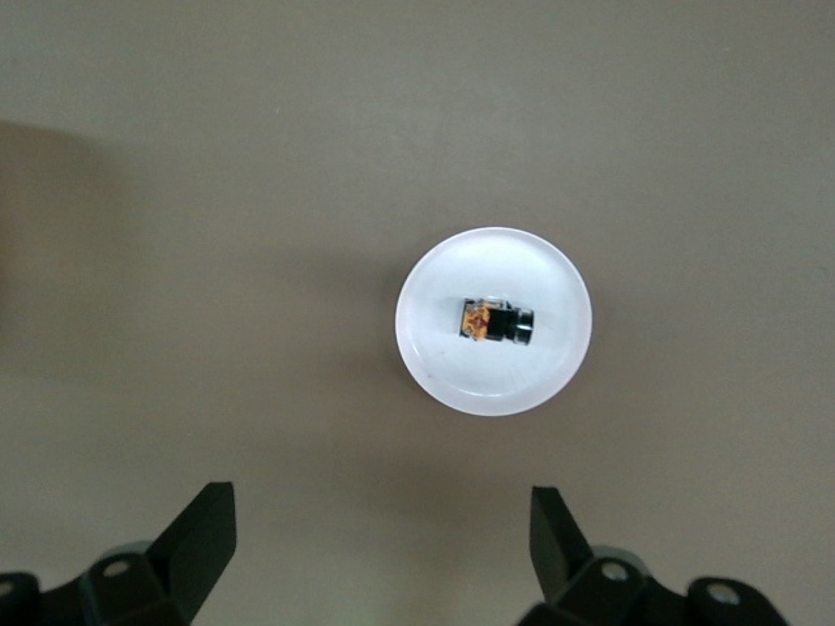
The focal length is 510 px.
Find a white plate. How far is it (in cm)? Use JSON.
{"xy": [505, 264], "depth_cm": 47.6}
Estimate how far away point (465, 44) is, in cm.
44.0
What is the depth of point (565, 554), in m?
0.114
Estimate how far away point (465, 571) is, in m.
0.561
